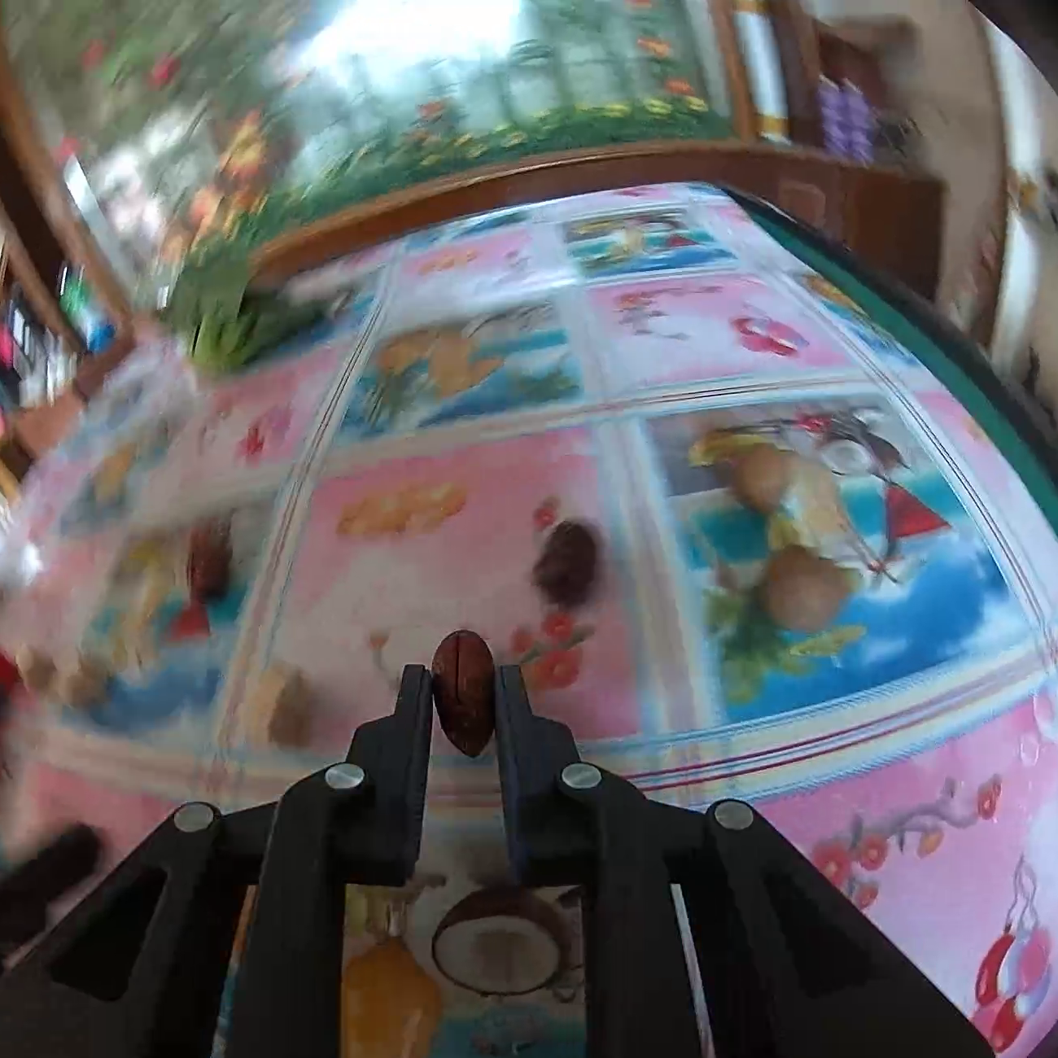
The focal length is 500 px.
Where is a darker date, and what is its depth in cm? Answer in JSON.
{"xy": [570, 562], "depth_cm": 16.2}
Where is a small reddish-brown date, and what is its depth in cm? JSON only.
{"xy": [464, 692], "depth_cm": 11.4}
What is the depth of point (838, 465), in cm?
15.2
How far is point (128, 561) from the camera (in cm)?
24.8
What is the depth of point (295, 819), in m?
0.067
